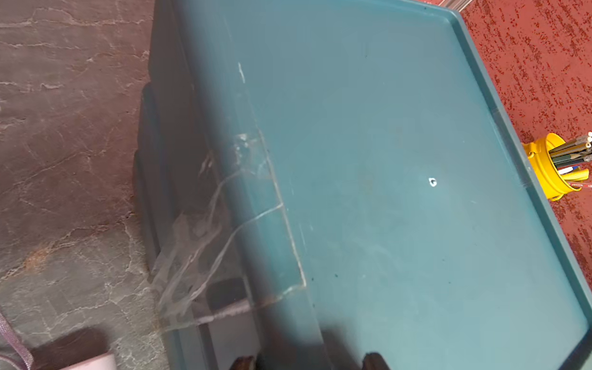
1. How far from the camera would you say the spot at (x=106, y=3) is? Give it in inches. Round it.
~14 inches
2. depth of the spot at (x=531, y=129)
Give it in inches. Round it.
~25 inches
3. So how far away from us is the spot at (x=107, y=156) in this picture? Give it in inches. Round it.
~12 inches
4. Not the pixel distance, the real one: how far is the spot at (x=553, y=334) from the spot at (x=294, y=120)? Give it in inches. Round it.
~6 inches
